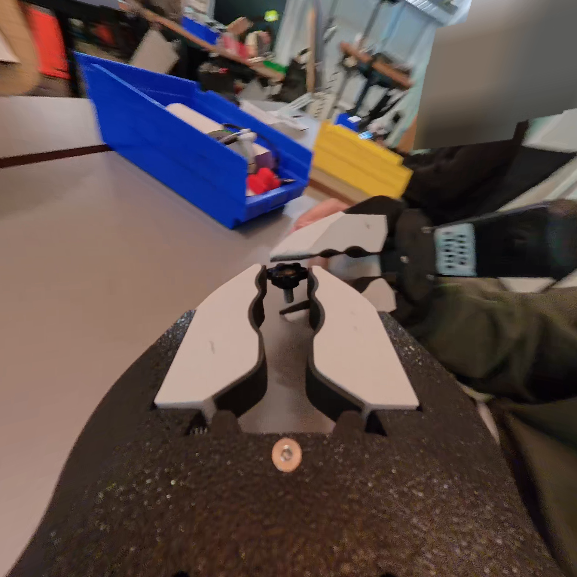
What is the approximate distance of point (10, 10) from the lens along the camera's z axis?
0.211 metres

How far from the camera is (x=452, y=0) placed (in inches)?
168.42

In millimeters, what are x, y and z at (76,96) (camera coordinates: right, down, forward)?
(-1534, -1388, 1751)

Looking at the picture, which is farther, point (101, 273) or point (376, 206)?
point (101, 273)

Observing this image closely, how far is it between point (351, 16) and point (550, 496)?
24.486 feet

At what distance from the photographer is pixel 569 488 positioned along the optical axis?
0.206m

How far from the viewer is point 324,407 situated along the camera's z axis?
0.242ft

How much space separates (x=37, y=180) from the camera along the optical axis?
0.272 meters

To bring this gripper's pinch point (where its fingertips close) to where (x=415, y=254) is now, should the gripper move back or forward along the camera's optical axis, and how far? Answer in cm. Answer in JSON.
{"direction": "forward", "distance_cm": 4.7}

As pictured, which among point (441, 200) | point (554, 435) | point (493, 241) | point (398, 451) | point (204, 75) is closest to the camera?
point (398, 451)

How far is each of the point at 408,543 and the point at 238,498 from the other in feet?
0.094

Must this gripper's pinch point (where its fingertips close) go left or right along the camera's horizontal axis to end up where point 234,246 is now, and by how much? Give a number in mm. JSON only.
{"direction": "left", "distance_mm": 73}

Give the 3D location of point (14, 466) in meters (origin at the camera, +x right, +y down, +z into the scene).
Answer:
(-0.141, 0.092, 0.124)

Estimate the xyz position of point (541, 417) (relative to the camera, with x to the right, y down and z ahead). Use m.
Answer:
(0.267, 0.136, 0.256)

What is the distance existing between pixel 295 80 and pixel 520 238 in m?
4.455

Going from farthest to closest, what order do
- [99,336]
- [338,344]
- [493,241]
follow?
1. [99,336]
2. [493,241]
3. [338,344]

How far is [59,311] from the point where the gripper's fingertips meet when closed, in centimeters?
18.2

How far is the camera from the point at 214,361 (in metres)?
0.073

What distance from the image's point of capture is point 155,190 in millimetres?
345

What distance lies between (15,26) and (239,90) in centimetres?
462.3

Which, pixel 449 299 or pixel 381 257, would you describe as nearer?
pixel 381 257

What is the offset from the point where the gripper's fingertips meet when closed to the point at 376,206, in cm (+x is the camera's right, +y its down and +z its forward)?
(6.2, -4.7, 2.7)

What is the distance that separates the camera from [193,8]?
300.5 centimetres

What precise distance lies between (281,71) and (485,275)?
18.993 ft

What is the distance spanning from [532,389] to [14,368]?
0.508m

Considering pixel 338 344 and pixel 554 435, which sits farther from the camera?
pixel 554 435

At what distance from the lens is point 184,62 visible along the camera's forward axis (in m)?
2.534
